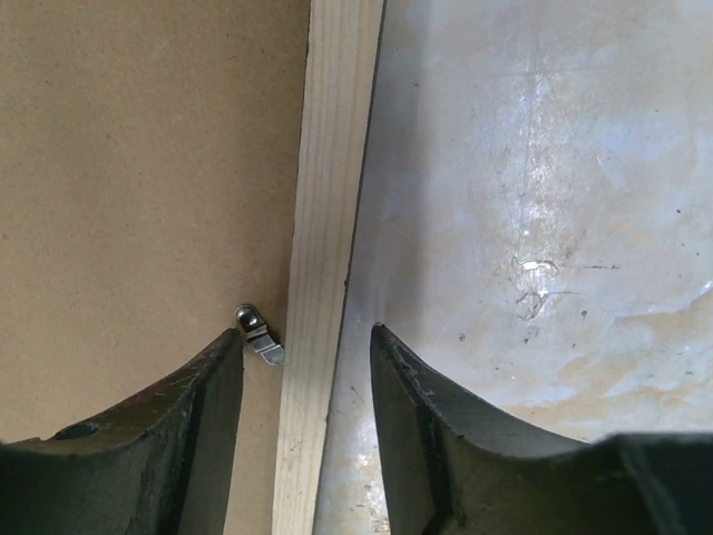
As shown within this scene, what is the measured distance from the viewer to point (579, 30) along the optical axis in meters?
0.12

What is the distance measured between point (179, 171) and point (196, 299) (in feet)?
0.13

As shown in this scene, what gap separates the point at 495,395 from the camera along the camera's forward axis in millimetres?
162

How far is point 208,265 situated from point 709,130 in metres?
0.14

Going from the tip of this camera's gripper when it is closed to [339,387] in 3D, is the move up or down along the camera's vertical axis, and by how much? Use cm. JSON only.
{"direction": "down", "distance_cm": 2.0}

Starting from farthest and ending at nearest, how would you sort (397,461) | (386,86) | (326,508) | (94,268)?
1. (326,508)
2. (94,268)
3. (386,86)
4. (397,461)

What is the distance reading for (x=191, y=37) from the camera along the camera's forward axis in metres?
0.12

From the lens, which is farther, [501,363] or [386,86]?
[501,363]

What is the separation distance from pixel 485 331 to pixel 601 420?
0.05m

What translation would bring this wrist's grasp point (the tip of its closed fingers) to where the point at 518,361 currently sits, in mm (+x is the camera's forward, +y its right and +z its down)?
(8, 66, 8)

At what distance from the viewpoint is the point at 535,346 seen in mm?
153

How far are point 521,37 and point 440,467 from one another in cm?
10.0

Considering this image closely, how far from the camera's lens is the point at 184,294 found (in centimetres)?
14.9

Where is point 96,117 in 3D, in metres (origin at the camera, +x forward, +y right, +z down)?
(0.132, -0.074, -0.043)

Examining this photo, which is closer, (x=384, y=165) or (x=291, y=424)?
(x=384, y=165)

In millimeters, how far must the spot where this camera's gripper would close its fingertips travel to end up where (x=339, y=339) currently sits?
12

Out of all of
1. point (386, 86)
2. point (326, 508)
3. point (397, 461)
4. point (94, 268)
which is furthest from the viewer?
point (326, 508)

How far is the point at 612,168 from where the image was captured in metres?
0.13

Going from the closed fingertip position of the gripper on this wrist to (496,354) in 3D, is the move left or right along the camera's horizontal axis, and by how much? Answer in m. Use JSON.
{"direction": "right", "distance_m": 0.059}

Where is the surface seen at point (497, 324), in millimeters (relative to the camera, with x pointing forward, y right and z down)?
(151, 43, 18)

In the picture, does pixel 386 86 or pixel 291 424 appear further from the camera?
pixel 291 424

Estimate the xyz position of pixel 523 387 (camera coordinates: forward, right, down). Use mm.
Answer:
(160, 54, 39)

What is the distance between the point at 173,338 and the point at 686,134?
15.6 cm

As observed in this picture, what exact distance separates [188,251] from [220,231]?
0.01 m

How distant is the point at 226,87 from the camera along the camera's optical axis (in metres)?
0.12

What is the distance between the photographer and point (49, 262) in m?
0.15

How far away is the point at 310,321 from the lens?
0.469ft
